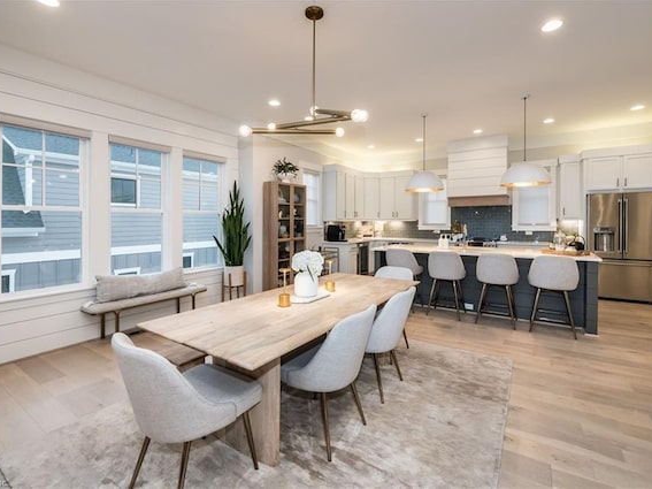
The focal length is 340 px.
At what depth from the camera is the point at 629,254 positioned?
16.8 ft

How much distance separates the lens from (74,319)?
12.0ft

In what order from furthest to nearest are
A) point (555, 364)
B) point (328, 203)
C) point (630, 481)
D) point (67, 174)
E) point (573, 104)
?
point (328, 203)
point (573, 104)
point (67, 174)
point (555, 364)
point (630, 481)

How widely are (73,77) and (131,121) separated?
63 centimetres

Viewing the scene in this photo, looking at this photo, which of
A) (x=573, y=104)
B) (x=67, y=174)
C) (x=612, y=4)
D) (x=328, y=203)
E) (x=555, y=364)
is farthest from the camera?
(x=328, y=203)

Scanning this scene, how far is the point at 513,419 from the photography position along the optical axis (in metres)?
2.25

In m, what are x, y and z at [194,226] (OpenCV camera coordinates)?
(-1.88, -0.27, 4.95)

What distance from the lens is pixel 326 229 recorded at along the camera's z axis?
704cm

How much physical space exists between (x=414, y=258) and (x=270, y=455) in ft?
11.3

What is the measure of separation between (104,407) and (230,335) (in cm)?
141

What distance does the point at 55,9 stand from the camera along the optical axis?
2.58 metres

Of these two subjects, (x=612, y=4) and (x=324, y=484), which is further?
(x=612, y=4)

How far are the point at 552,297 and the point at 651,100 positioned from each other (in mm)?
2915

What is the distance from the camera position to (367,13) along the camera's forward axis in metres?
2.52

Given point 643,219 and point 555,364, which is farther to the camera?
point 643,219

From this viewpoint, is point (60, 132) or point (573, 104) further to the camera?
point (573, 104)

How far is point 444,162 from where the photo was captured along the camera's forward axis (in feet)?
23.7

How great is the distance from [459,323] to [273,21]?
384cm

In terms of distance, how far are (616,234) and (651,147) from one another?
1.37 m

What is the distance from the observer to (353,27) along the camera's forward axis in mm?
2706

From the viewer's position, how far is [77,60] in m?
3.36

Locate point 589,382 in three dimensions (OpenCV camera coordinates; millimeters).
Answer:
(2156, 1128, 2710)

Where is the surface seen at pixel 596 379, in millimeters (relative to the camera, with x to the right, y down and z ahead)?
(2259, 1123, 2766)
